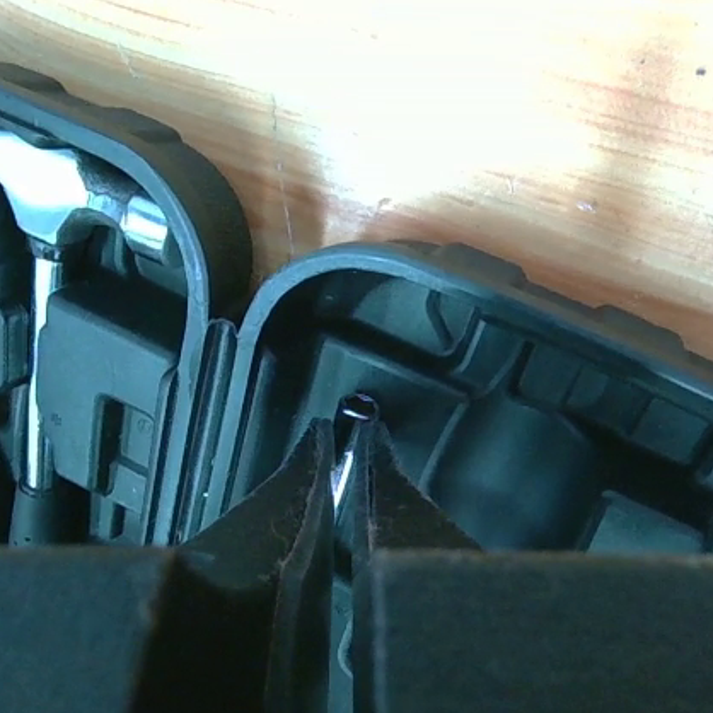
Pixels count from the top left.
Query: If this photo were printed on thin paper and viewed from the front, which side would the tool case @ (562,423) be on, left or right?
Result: right
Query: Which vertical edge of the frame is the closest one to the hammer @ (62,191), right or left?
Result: left
